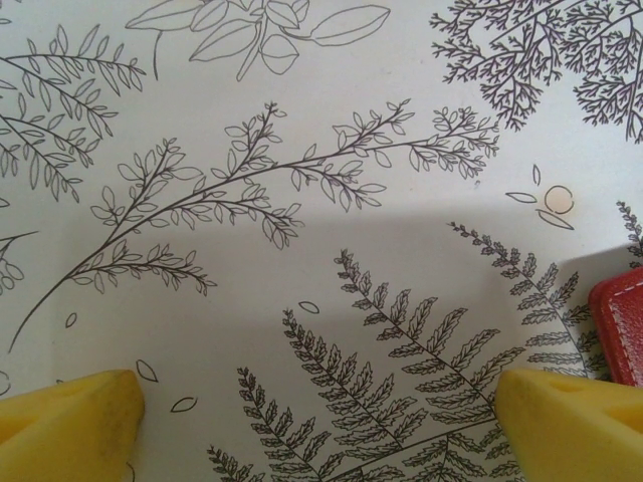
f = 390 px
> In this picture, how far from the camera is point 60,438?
6.2 centimetres.
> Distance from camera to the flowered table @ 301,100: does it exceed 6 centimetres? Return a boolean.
True
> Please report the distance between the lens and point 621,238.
9.8 centimetres.
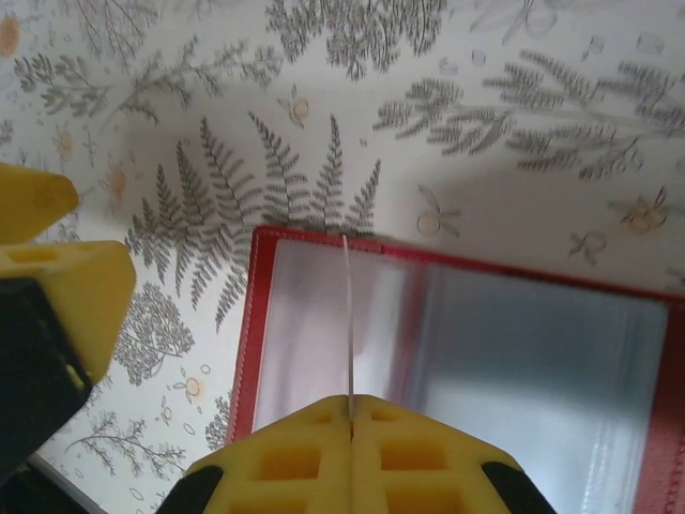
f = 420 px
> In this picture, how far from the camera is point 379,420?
8.0 centimetres.
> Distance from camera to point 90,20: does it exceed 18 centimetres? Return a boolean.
True
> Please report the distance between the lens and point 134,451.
23.4 centimetres.
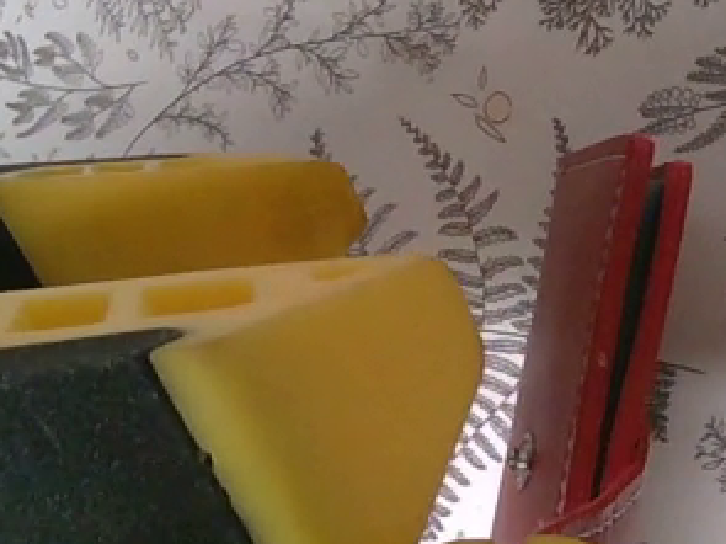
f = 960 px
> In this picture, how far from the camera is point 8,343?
8.4 centimetres.
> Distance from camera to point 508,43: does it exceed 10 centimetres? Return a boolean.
True
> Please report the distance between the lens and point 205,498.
7.9 centimetres.
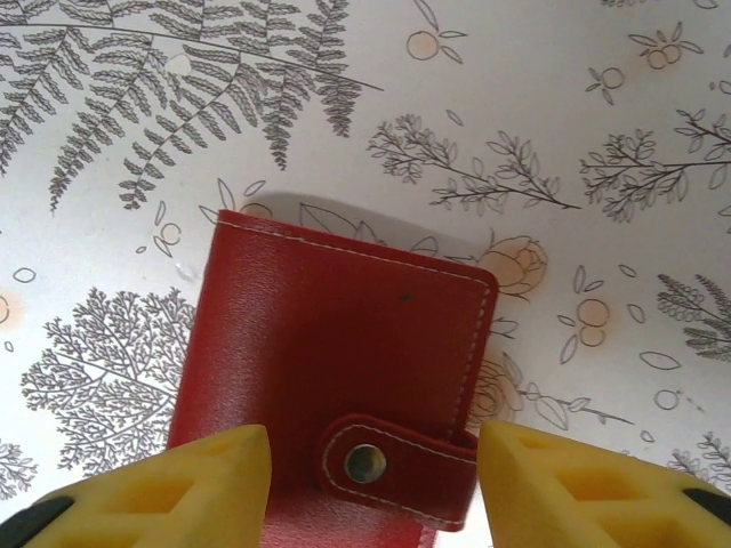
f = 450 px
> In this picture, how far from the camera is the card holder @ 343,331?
10.9 centimetres.
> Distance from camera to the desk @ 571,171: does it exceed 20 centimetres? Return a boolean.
False
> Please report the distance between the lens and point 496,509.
8.3 centimetres.
